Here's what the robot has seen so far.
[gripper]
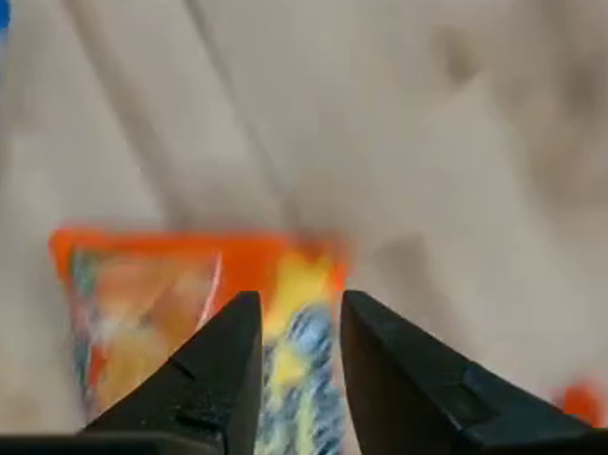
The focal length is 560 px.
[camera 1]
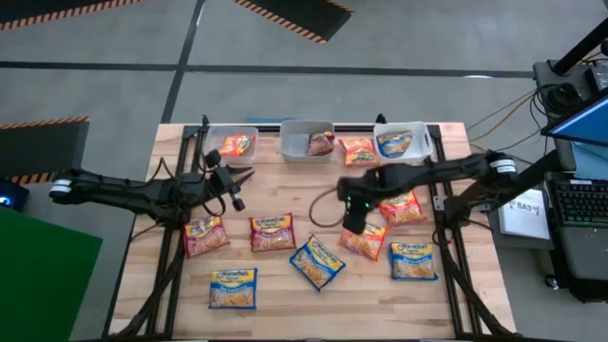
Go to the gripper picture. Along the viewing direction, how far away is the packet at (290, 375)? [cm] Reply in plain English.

It's roughly 20 cm from the lens.

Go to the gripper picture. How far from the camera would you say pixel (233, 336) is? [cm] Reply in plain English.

The camera is 8 cm from pixel (233, 336).

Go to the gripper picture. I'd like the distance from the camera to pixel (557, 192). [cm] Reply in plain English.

It's roughly 22 cm from the lens.

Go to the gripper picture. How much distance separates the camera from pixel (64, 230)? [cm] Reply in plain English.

Estimated at 22 cm.

